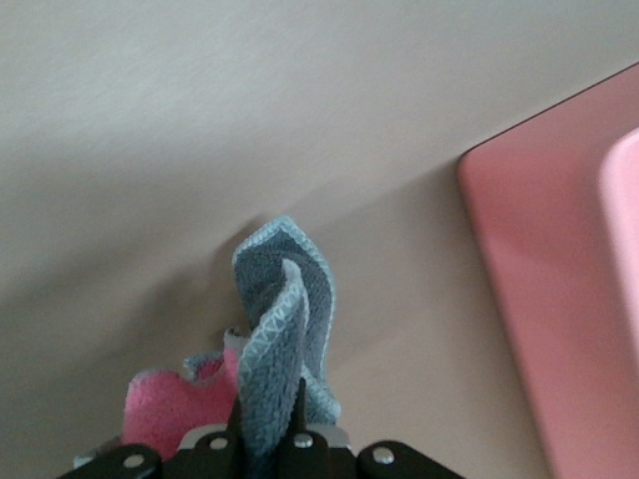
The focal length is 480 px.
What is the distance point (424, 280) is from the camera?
275mm

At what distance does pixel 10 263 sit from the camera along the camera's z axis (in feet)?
0.661

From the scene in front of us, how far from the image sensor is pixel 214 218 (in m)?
0.228

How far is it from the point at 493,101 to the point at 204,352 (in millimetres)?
206

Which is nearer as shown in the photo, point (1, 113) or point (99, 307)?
point (1, 113)

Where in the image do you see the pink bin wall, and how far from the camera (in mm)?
(552, 300), 240 mm

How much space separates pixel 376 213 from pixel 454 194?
4.8 centimetres

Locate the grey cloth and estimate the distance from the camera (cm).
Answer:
(279,324), 12.2 cm

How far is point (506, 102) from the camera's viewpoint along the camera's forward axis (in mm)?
272

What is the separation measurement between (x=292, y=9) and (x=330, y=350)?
17.4 centimetres

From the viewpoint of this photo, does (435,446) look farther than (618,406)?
Yes

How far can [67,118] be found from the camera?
19.9cm

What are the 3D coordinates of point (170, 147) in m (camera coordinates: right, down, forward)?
(-0.068, -0.042, 0.215)

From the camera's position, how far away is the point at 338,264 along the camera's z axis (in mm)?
255

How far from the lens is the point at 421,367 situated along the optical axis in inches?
11.24

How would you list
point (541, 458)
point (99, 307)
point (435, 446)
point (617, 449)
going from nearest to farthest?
1. point (99, 307)
2. point (617, 449)
3. point (435, 446)
4. point (541, 458)

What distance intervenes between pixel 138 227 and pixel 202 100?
0.212ft

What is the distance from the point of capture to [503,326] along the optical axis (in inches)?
11.84

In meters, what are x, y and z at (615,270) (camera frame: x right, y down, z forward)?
(0.115, 0.012, 0.190)
